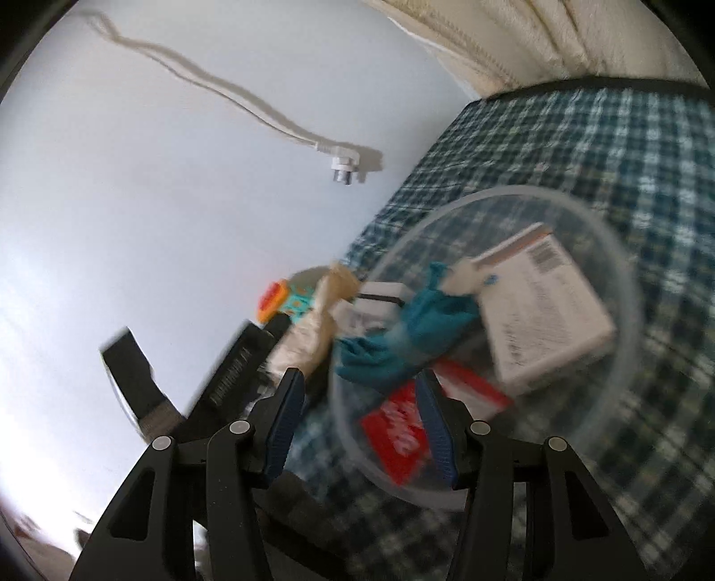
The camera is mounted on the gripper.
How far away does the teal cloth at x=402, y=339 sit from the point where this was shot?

about 17.0cm

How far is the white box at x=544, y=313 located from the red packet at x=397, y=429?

about 10.3cm

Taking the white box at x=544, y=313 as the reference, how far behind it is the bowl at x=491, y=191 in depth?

about 7.5cm

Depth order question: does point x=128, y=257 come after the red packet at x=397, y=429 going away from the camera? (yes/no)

yes

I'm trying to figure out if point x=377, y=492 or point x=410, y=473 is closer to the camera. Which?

point x=410, y=473

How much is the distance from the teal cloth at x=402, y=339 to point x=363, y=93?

about 39.4cm

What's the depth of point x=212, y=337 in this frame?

about 40.5cm

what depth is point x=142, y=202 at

about 29.1cm

